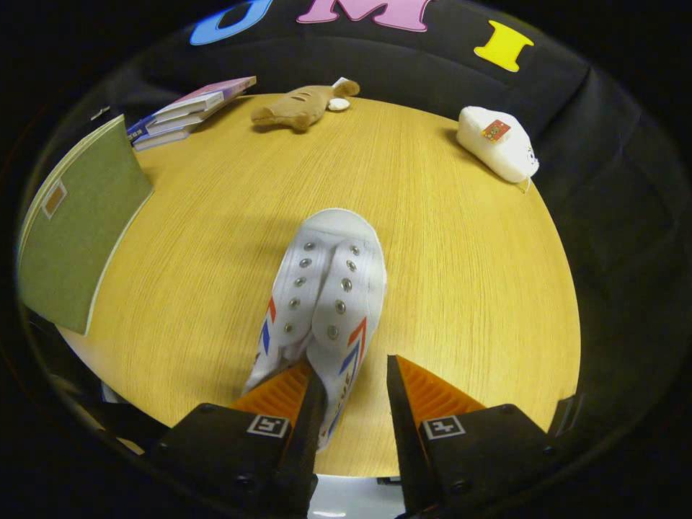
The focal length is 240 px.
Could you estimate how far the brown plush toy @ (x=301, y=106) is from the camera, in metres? 0.320 m
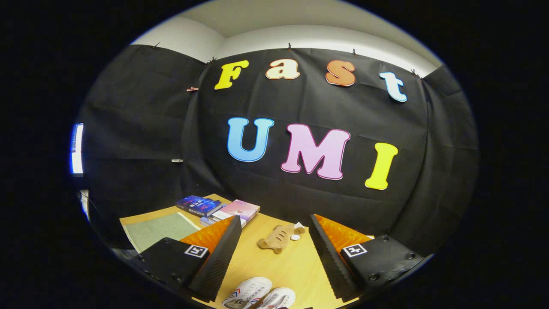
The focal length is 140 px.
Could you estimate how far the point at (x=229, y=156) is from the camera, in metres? 0.934 m
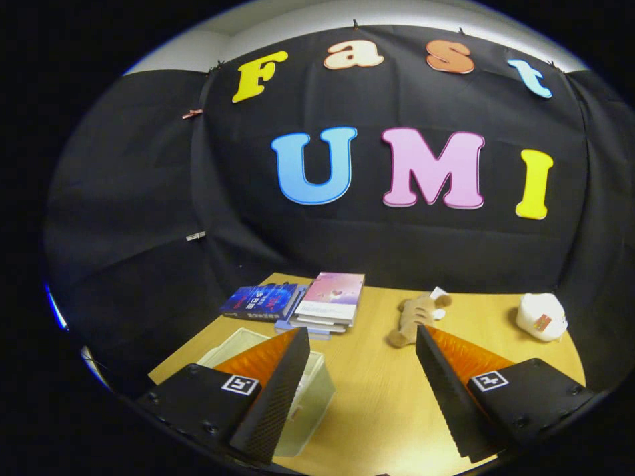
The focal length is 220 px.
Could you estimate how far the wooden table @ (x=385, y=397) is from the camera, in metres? 0.324 m
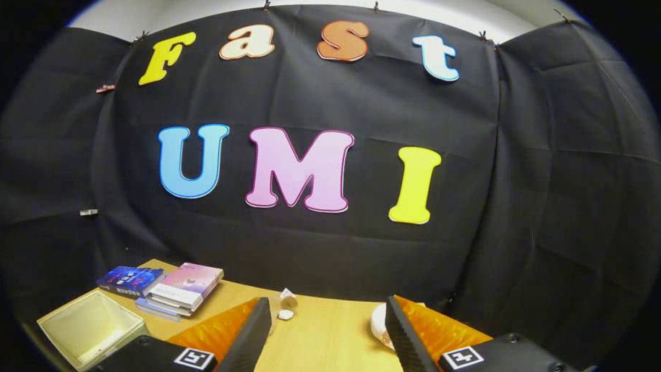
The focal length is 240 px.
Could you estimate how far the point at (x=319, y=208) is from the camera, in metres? 0.811 m
